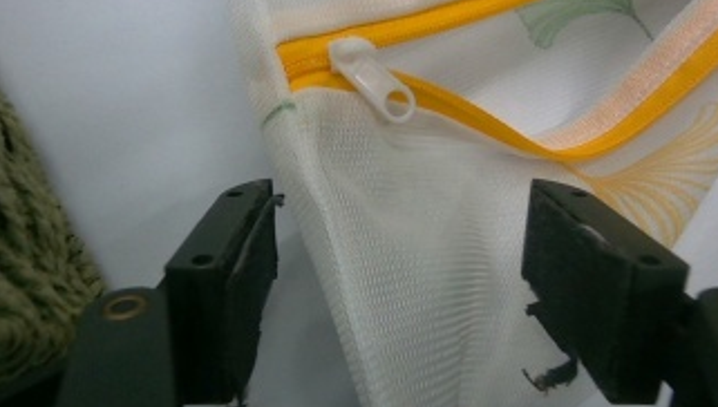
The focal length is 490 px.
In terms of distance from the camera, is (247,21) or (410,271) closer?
(410,271)

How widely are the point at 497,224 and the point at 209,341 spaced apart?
0.069m

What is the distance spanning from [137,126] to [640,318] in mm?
123

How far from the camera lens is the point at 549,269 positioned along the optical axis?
88 mm

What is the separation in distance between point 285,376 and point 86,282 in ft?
0.160

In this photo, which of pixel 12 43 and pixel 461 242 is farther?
pixel 12 43

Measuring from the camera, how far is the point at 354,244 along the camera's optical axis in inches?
3.93

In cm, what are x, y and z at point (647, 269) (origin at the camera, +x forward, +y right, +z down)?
(6.5, 3.9, 0.9)

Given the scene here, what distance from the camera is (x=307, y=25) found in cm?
14.2

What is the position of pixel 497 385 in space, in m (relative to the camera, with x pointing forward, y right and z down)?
(0.098, 0.028, 0.036)

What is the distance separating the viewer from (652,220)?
0.109 metres

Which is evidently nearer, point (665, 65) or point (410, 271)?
point (410, 271)

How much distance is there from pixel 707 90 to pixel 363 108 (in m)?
0.091

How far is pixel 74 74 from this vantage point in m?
0.136

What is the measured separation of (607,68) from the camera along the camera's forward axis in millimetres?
141

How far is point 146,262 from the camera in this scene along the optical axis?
0.392 ft

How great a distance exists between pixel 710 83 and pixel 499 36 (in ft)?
0.187

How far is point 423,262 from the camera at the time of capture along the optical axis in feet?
0.340

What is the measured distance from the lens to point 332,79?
0.128 m

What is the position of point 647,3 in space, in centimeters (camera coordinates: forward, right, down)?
(15.3, 9.4, -6.5)
